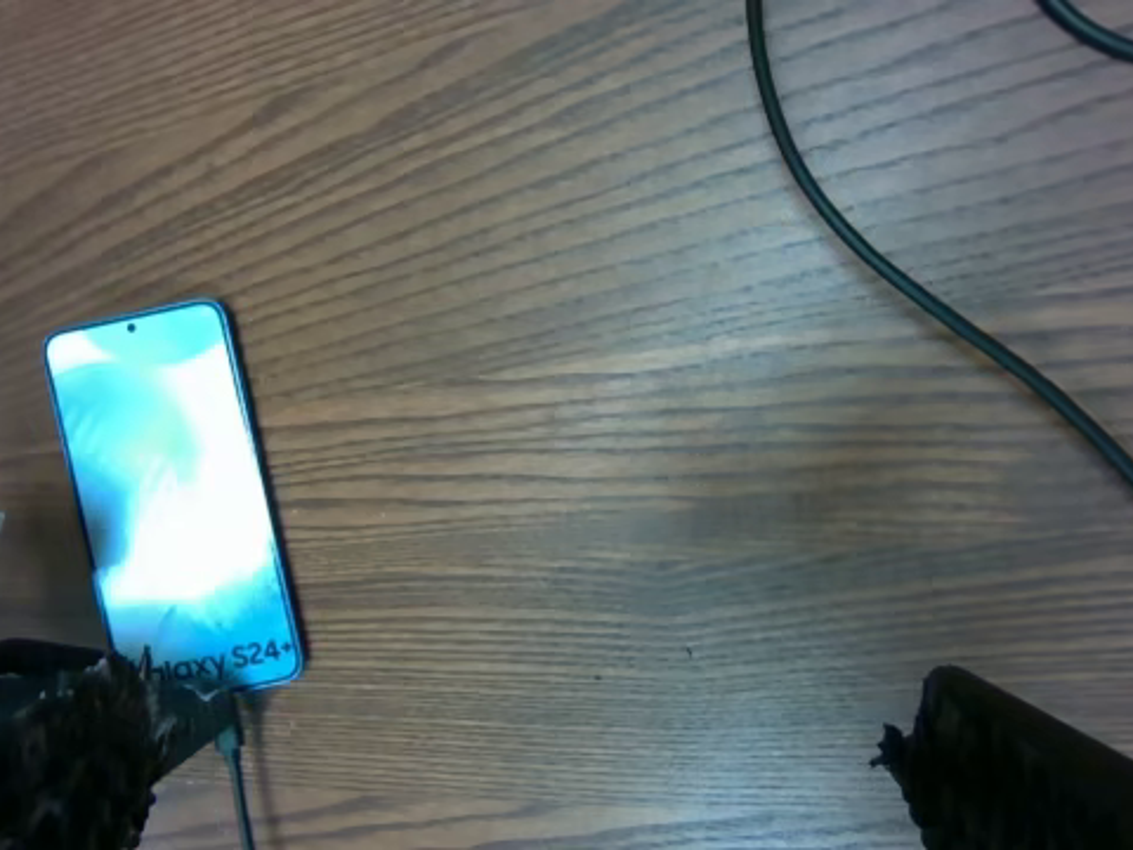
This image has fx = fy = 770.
Q: For this image, determine the depth of the phone at column 142, row 367.
A: ~322 mm
Q: how long the phone at column 142, row 367 is?
A: ~159 mm
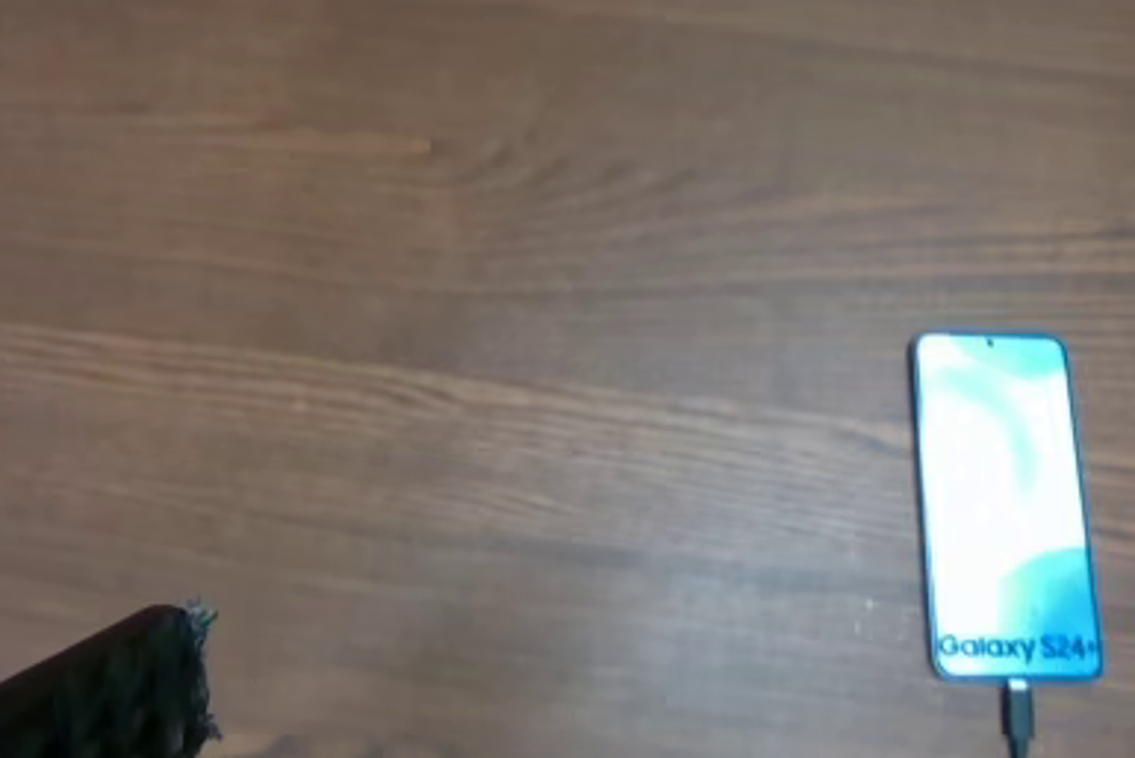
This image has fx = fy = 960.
Q: For this image, determine the depth of the phone at column 997, row 437.
A: ~454 mm
